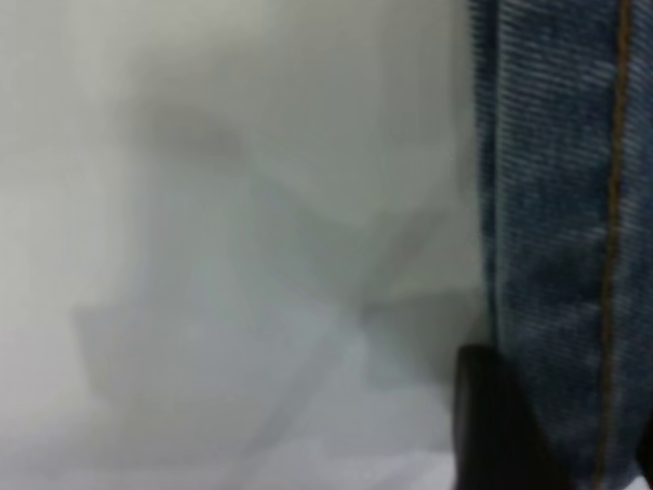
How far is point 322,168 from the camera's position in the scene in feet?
0.35

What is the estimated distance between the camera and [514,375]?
0.11 m

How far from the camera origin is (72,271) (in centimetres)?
11.3

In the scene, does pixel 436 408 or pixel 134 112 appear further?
pixel 436 408

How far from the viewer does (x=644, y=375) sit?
0.11 meters

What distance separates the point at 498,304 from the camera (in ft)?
0.38

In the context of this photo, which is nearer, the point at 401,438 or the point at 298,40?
the point at 298,40

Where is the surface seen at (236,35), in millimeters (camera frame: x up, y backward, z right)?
(30, -93, -13)

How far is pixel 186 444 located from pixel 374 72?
0.09m

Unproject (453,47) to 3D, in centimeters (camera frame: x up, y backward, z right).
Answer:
(3.0, -9.8, 1.9)

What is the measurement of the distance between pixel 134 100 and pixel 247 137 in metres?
0.02

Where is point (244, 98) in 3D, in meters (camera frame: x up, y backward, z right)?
(0.023, -0.098, -0.012)

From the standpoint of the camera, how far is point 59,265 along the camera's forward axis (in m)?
0.11

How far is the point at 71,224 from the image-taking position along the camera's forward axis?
10.8 cm

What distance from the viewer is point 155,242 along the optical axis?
11.1 centimetres

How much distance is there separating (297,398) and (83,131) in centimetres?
6.8

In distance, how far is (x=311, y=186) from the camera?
0.353 ft

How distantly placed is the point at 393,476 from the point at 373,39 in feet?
0.33

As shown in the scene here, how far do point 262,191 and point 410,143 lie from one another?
0.03 m

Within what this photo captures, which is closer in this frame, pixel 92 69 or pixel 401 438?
pixel 92 69

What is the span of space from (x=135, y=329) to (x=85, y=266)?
1.6 centimetres
